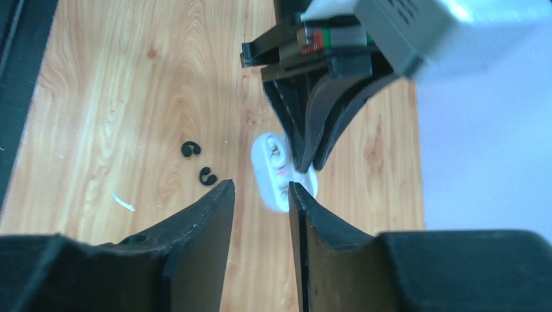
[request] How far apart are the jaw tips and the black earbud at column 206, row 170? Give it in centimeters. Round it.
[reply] Around 27 cm
